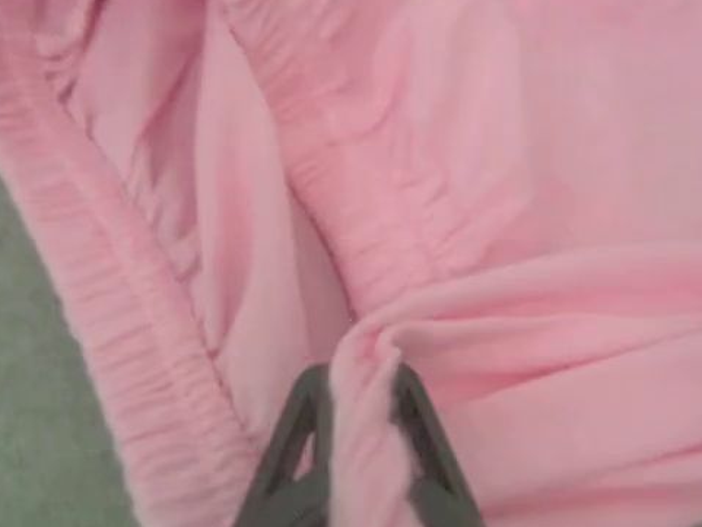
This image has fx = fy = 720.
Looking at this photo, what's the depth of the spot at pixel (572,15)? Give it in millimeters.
188 mm.
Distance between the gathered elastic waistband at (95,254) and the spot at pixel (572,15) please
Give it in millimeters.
136 mm.
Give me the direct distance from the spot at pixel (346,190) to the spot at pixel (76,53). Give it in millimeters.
57 mm.
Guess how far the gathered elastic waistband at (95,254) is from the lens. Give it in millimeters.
123 mm.
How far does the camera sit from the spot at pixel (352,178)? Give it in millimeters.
150 mm.
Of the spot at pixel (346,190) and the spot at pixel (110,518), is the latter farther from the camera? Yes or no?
No.
